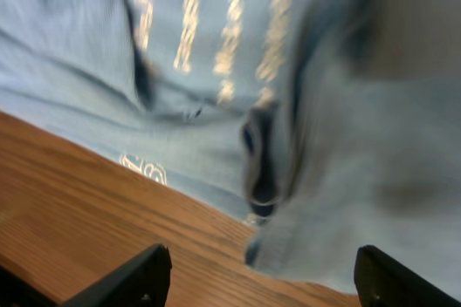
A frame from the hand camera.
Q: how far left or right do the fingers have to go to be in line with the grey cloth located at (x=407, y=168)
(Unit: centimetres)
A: right: 6 cm
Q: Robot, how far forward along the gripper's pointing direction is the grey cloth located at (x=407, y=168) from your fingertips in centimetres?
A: approximately 4 cm
